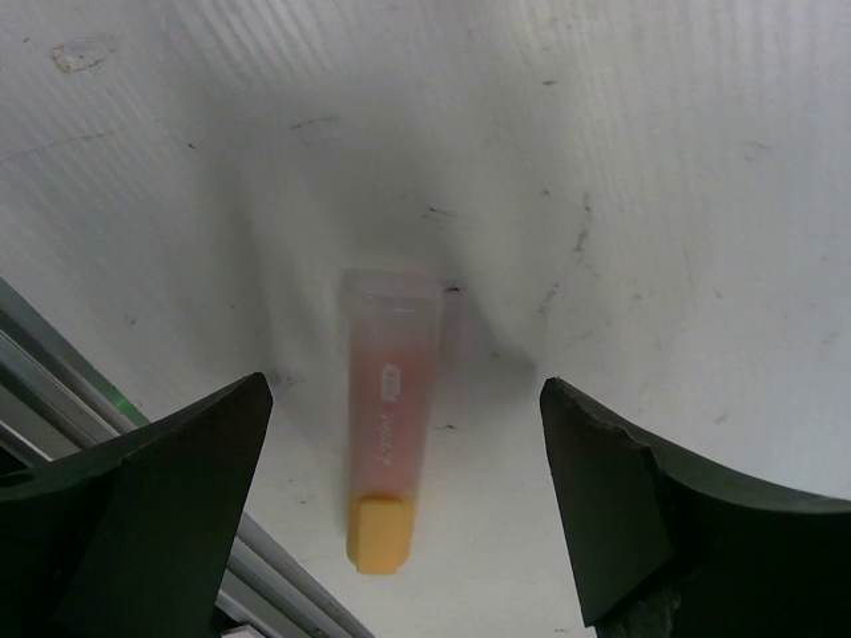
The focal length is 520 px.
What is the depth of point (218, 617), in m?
0.23
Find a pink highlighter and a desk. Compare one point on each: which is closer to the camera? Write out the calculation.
Pink highlighter: at (386, 425), depth ≈ 15.1 cm
Desk: at (638, 160), depth ≈ 11.6 cm
Compare the depths: 11.6 < 15.1
Closer: desk
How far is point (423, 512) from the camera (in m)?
0.19
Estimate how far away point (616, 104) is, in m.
0.11
